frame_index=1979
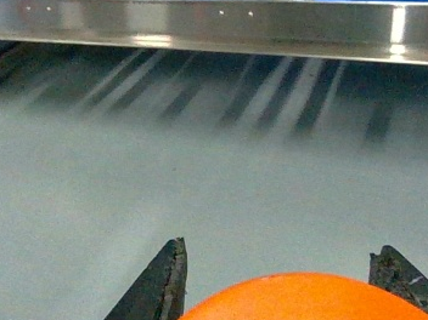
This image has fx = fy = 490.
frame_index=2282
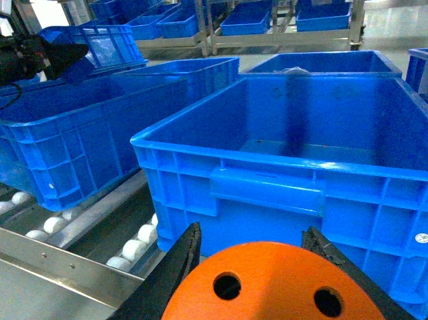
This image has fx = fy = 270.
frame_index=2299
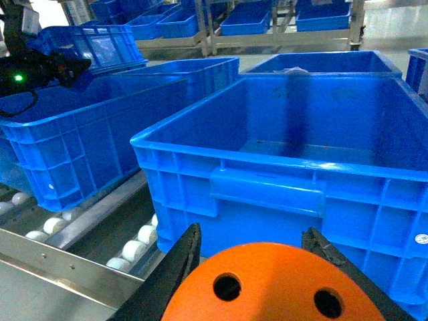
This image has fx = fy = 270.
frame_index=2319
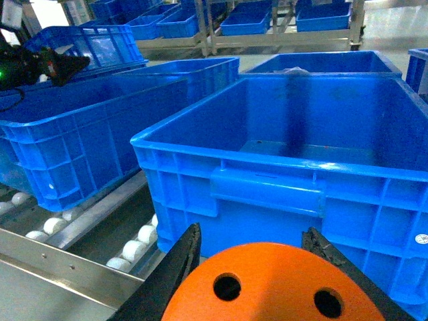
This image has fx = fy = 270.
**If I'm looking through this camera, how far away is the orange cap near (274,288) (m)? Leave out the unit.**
0.059

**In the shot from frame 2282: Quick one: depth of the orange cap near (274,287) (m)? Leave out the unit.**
0.060

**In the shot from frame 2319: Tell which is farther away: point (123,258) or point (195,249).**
point (123,258)

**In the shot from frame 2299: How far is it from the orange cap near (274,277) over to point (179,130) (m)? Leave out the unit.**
0.354

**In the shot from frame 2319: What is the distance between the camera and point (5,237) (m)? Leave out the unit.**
0.435

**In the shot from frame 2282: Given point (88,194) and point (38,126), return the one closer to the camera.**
point (38,126)

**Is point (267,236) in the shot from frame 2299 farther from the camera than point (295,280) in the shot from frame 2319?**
Yes

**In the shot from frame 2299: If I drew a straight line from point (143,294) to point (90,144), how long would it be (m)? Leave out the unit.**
0.494

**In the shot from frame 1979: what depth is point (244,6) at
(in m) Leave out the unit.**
0.899

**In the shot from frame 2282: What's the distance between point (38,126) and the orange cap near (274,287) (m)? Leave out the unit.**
0.471

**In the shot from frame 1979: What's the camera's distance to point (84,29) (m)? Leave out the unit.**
1.083

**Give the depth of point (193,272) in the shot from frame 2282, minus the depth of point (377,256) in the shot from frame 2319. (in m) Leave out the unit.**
-0.181

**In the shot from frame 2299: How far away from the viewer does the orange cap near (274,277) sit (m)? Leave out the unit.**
0.062

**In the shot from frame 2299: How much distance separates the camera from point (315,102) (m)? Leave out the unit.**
0.607

